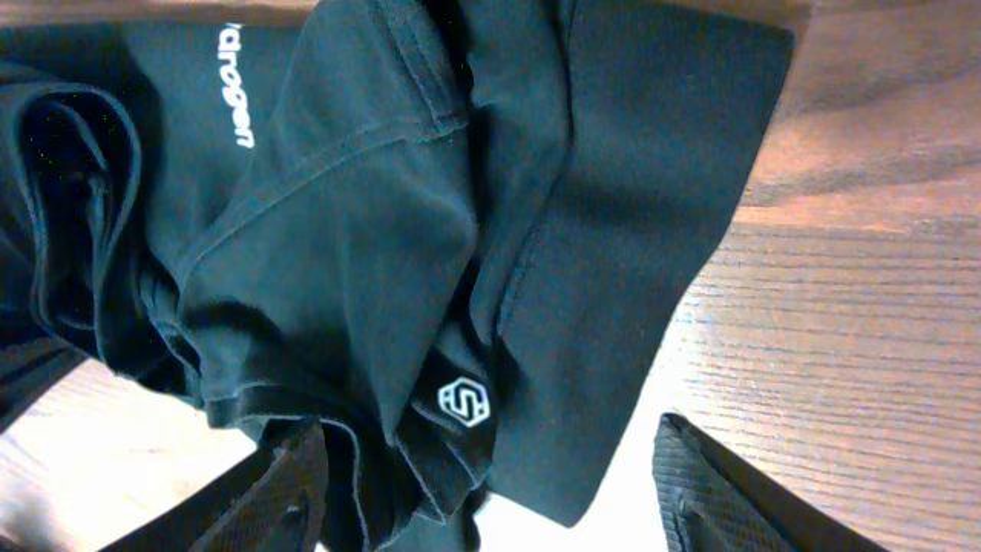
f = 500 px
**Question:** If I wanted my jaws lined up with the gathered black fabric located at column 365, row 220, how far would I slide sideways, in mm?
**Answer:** Lining my fingers up with the gathered black fabric located at column 365, row 220 takes a sideways move of 45 millimeters to the left.

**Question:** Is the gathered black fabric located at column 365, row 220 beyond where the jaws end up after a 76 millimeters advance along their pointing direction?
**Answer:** Yes.

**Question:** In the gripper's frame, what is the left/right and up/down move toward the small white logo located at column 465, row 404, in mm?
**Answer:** In the gripper's frame, pointing the fingers straight at the small white logo located at column 465, row 404 calls for a shift of 8 millimeters to the left and 43 millimeters down.

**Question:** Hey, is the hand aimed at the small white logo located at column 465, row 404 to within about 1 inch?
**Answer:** No.

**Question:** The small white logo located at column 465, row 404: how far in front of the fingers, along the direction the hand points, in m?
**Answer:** Moving straight along its axis, the tool tip reaches the level of the small white logo located at column 465, row 404 after 0.069 meters.

